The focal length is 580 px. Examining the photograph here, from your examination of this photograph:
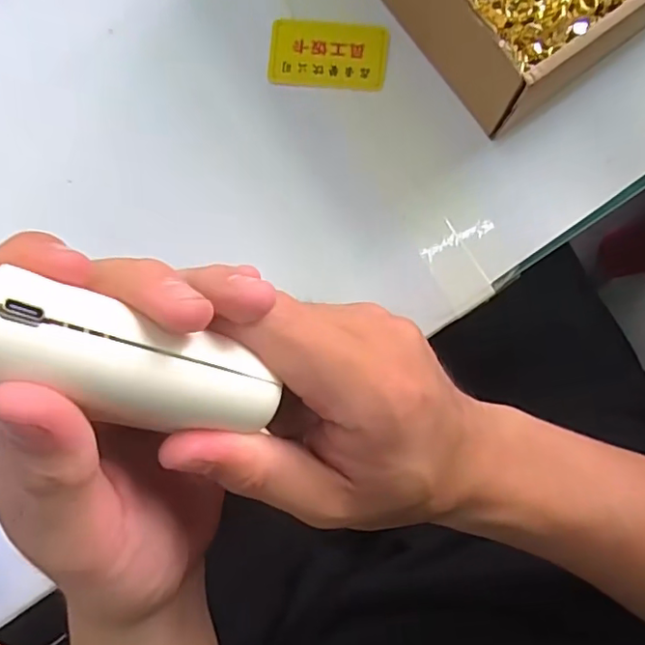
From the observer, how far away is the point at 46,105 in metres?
0.34

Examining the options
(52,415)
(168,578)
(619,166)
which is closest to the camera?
(52,415)

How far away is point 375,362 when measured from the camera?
17.6cm

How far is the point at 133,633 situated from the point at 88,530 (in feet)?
0.25

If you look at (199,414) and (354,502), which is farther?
(354,502)

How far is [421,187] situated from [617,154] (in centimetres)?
10.7

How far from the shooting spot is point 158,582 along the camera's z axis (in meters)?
0.19

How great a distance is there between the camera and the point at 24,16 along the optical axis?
1.130ft

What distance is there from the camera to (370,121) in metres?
0.33

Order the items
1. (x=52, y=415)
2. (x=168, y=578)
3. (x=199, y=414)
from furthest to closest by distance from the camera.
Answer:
(x=168, y=578)
(x=199, y=414)
(x=52, y=415)

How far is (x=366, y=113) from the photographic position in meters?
0.33

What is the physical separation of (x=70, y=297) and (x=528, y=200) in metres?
0.26

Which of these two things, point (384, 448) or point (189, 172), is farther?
point (189, 172)

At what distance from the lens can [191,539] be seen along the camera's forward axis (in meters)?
0.22

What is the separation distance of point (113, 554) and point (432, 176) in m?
0.25

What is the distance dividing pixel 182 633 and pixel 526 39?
1.092ft

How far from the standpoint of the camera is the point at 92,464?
0.15m

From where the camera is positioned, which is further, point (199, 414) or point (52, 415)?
point (199, 414)

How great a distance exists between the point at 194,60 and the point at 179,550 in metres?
0.27

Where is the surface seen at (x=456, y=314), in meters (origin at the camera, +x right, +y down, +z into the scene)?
(0.074, -0.005, 0.319)

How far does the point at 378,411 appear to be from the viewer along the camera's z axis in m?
0.17

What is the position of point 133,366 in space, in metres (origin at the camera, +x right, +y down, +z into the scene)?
(-0.050, 0.012, 0.153)

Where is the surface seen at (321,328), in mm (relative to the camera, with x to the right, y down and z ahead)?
(0, 2, 178)
